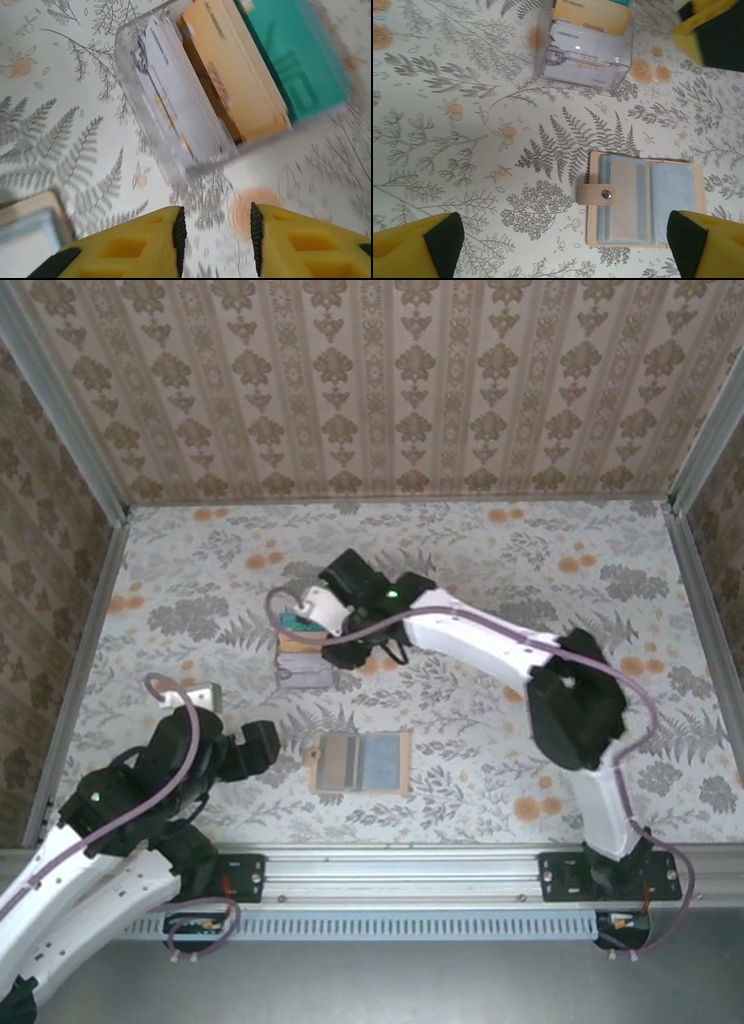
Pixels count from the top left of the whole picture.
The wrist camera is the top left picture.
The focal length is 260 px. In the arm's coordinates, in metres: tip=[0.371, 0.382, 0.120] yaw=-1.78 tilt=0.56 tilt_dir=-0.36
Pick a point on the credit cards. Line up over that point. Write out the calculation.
Credit cards: at (227, 71)
Spot straight below the gripper: (204, 181)
Offset right in the image ≈ 0.012 m
Offset up in the image ≈ 0.069 m
Image right, in the arm's axes = (cos(yaw), sin(yaw)) = (cos(-1.78), sin(-1.78)) = (-0.208, -0.978)
Image up, in the arm's axes = (-sin(yaw), cos(yaw)) = (0.978, -0.208)
Move = offset right * image right + offset up * image up = 0.012 * (-0.208, -0.978) + 0.069 * (0.978, -0.208) = (0.065, -0.026) m
Goal = tip + move = (0.371, 0.382) + (0.065, -0.026) = (0.436, 0.356) m
Length of the move = sqrt(0.065^2 + (-0.026)^2) = 0.070 m
Lined up before the move (within 0.02 m)? 0.070 >= 0.02, so no
